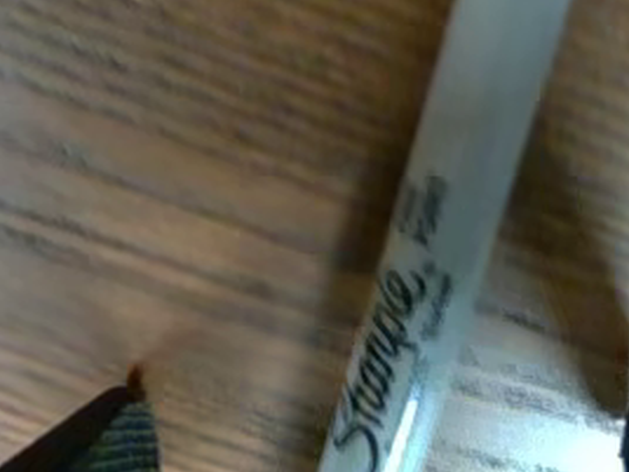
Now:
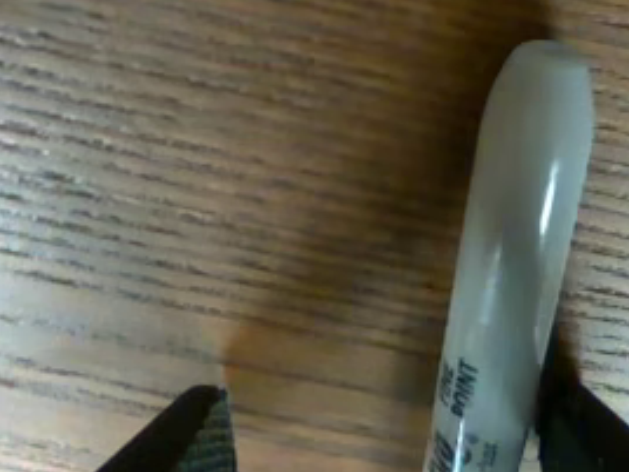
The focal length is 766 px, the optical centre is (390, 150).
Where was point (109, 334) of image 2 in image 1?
out of view
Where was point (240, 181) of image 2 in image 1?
out of view
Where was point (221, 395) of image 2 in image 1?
on the gripper
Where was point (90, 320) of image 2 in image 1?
out of view
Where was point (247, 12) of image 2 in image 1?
out of view
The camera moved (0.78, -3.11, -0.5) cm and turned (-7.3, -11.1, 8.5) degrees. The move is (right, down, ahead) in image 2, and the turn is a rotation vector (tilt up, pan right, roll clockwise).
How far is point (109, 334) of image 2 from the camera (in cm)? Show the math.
Same point in image 1: out of view, so can't triangulate
Depth ≈ 9.6 cm
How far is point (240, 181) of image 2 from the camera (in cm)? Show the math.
Same point in image 1: out of view, so can't triangulate
Depth ≈ 8.5 cm
